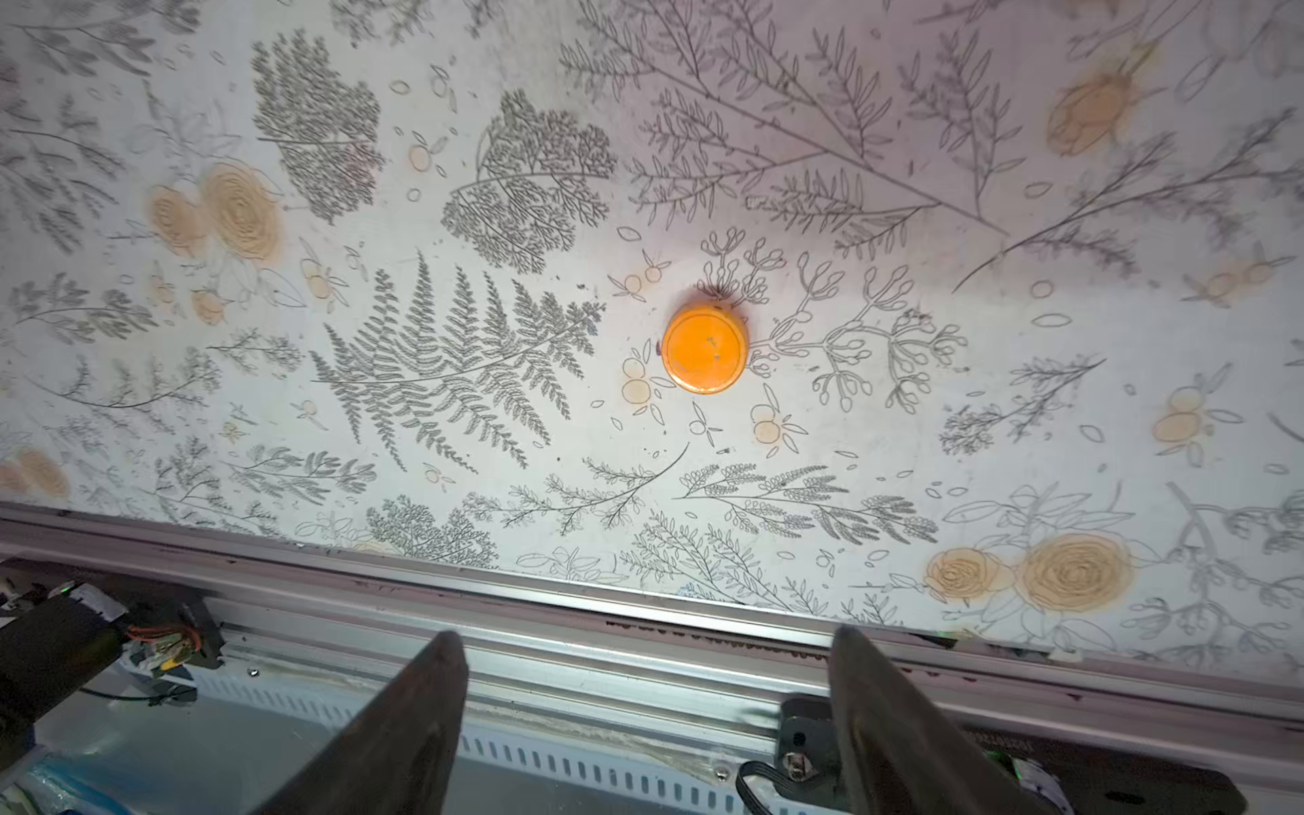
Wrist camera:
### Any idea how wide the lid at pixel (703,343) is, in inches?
I'd put it at 1.4 in.

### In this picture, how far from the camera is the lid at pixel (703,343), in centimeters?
18.9 cm or so.

